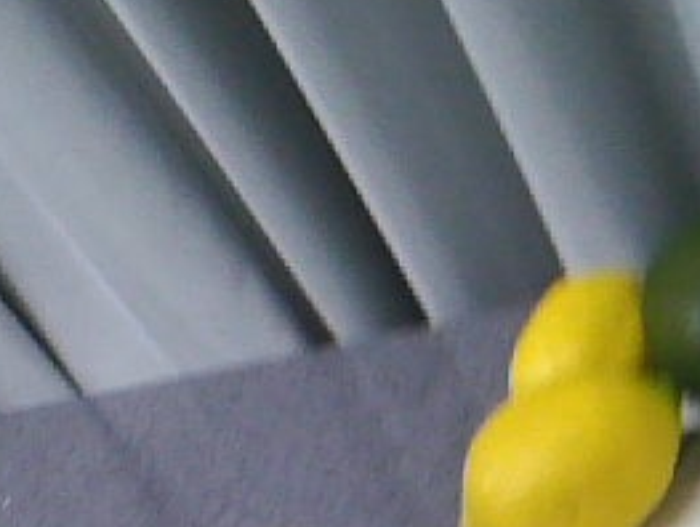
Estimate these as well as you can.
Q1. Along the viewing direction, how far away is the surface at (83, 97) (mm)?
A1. 698

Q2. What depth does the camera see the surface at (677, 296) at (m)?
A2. 0.506

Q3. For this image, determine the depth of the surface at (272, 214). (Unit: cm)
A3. 70.7

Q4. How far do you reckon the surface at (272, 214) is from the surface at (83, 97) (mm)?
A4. 118

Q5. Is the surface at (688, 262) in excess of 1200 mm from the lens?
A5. no

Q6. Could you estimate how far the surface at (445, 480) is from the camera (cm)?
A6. 58.4

